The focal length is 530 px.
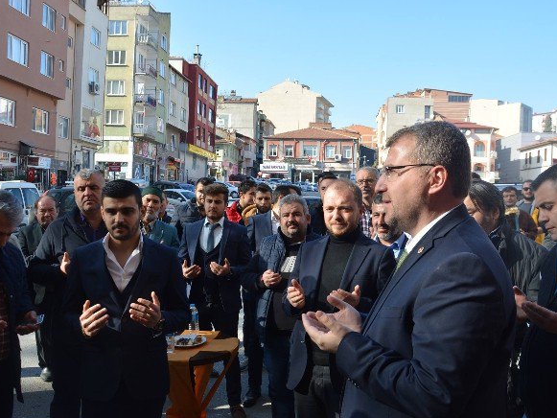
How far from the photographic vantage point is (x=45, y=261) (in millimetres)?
4481

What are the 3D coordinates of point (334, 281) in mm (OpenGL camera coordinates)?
(394, -513, -3736)

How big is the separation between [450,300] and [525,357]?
1.60 m

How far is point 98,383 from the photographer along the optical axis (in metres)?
3.23

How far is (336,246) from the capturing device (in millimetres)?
3876

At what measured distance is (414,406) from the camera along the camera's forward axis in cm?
173

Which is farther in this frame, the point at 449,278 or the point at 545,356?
the point at 545,356

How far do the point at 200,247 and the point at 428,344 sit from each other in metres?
4.26

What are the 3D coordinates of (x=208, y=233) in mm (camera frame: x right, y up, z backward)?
(-765, -268, -5813)

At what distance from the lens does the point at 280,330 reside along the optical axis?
4361 mm

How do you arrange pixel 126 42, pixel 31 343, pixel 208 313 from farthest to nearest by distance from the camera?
pixel 126 42, pixel 31 343, pixel 208 313

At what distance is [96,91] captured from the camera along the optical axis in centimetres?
3811

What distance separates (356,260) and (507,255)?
1.52 meters

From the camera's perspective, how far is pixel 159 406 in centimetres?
345

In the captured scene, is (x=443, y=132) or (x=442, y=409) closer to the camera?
(x=442, y=409)

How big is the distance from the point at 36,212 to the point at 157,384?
121 inches

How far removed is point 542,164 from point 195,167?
139 feet

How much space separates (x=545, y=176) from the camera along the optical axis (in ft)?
10.6

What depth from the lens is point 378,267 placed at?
12.0ft

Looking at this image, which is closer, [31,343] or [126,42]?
[31,343]

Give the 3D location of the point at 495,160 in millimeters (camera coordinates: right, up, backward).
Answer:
(30456, 6802, -73673)

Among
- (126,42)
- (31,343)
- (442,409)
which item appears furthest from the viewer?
(126,42)

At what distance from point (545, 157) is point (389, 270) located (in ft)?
221
